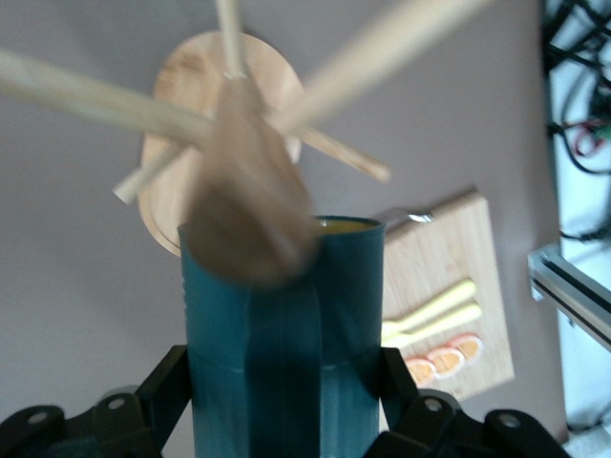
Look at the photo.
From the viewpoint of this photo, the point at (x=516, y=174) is 41.1 cm away.
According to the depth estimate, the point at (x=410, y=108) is 35.7 cm from the camera.
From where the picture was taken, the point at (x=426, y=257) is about 42.1 cm away.
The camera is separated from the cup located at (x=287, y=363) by 9.8 cm.
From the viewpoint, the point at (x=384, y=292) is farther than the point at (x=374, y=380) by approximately 30.4 cm.
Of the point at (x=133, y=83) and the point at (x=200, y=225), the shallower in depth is the point at (x=200, y=225).
